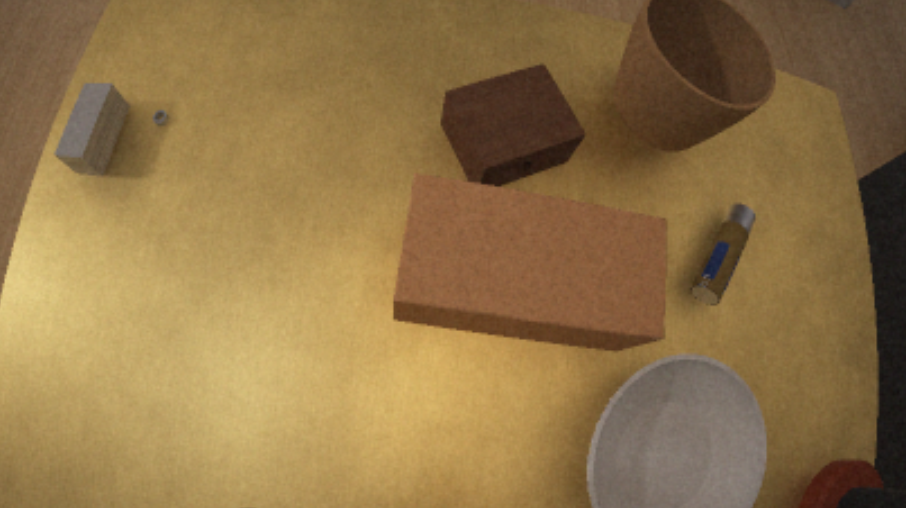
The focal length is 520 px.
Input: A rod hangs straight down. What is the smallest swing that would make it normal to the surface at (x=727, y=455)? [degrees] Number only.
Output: 35
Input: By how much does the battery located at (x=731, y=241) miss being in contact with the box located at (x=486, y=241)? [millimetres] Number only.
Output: 47
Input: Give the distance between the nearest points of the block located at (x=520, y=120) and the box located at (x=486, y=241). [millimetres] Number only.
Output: 19
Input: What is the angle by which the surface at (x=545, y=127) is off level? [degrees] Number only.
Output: 0
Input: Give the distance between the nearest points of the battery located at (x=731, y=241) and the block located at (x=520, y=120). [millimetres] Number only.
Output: 109
